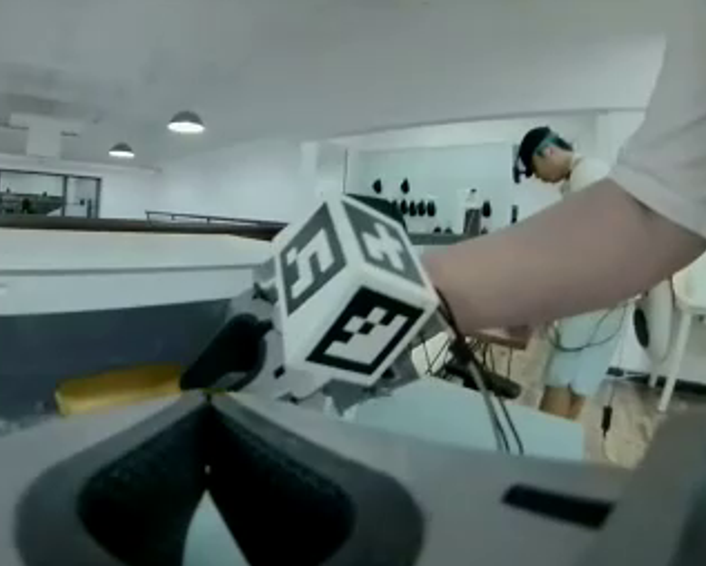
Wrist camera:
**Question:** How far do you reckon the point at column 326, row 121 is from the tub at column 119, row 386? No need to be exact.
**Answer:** approx. 4.5 m

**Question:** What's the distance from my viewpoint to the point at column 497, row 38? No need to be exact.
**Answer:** approx. 3.2 m

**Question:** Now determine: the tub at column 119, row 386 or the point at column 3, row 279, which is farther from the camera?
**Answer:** the tub at column 119, row 386

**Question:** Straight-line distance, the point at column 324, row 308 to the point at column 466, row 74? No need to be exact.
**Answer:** approx. 4.0 m

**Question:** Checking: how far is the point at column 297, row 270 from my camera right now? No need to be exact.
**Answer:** approx. 0.2 m

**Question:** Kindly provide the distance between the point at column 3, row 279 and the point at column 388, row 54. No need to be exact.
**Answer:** approx. 4.4 m

